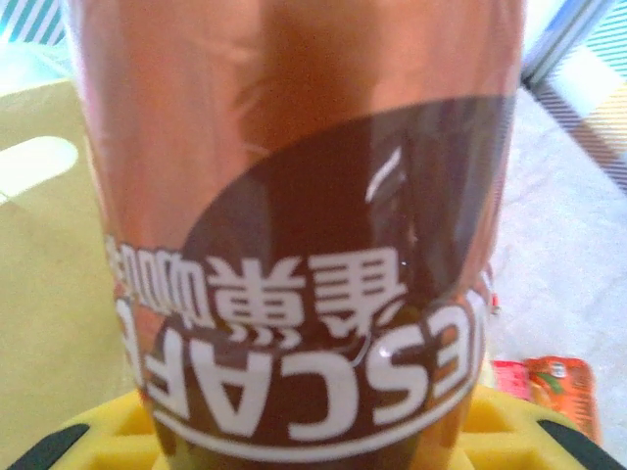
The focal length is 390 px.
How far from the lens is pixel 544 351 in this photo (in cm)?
45.9

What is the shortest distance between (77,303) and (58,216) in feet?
0.302

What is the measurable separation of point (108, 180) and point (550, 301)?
0.558 meters

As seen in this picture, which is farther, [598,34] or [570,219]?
[598,34]

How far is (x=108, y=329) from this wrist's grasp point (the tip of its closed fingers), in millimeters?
310

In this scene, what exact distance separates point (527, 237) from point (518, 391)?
24.2 cm

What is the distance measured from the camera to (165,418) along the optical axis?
59 mm

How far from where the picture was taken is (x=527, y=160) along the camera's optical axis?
602 millimetres

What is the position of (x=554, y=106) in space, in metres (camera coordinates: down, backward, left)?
(-0.240, -0.702, -0.456)

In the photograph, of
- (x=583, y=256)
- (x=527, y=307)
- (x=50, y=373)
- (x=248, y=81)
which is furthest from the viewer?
(x=583, y=256)

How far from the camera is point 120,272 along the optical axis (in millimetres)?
65

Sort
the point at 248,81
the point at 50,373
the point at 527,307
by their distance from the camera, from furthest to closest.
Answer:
the point at 527,307 > the point at 50,373 > the point at 248,81

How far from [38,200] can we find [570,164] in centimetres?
70.2

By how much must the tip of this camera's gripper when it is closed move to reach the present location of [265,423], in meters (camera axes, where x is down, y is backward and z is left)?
(-0.009, 0.040, 0.007)

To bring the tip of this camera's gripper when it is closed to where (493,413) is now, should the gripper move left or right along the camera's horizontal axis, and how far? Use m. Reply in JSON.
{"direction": "right", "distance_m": 0.032}

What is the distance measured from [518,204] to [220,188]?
60.0 cm

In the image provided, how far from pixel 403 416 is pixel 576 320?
0.544 meters

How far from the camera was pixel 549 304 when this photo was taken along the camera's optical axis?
19.24 inches

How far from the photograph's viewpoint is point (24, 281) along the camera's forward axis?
239 millimetres

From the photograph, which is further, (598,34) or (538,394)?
(598,34)

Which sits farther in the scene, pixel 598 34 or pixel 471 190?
pixel 598 34

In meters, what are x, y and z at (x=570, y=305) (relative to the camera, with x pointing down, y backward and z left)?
(0.089, -0.492, -0.339)

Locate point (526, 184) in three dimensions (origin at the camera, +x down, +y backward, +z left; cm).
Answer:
(-7.8, -57.8, -33.1)

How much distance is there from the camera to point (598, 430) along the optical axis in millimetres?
372

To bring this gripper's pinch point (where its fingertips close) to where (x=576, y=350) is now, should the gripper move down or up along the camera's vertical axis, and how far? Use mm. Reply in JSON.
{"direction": "down", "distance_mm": 104}

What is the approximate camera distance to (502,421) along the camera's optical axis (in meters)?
0.065

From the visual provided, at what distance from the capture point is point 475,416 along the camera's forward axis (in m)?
0.070
